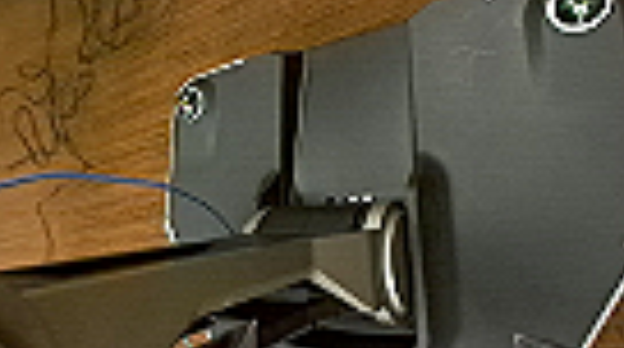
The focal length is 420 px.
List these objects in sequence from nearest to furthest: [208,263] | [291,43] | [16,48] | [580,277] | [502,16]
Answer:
1. [208,263]
2. [580,277]
3. [502,16]
4. [291,43]
5. [16,48]

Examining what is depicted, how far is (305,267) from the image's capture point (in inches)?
12.21

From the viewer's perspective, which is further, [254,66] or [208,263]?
[254,66]

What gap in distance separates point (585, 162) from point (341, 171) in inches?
10.89

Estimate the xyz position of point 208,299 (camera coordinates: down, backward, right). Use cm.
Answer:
(6.5, -21.8, -5.3)

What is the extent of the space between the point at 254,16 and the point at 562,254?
2.294 ft

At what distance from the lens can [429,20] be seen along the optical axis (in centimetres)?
48.1

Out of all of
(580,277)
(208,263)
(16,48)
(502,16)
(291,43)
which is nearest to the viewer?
(208,263)

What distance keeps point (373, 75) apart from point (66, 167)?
999 mm

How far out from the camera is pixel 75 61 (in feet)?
3.55

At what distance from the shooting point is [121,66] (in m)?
1.03

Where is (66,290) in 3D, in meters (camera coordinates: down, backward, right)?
(0.042, -0.153, -0.088)

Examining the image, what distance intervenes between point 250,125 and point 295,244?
34.1 centimetres

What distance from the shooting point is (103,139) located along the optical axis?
1.06 meters

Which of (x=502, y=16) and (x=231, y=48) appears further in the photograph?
(x=231, y=48)

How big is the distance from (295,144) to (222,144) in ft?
0.40

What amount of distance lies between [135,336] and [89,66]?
1059mm

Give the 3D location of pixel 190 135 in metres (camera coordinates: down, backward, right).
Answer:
(-0.064, -0.679, -0.196)

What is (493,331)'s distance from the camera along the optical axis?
0.40 meters

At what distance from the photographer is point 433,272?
427mm

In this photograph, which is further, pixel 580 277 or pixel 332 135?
pixel 332 135

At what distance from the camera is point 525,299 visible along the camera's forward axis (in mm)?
389

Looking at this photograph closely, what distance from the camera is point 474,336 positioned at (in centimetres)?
40.4
